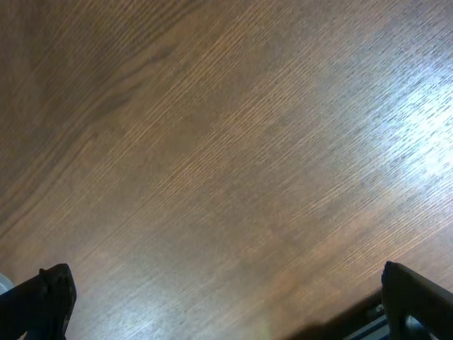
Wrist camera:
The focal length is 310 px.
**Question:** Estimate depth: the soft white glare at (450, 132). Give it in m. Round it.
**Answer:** 0.25 m.

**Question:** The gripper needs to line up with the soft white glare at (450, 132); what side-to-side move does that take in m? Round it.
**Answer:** Right: 0.19 m.

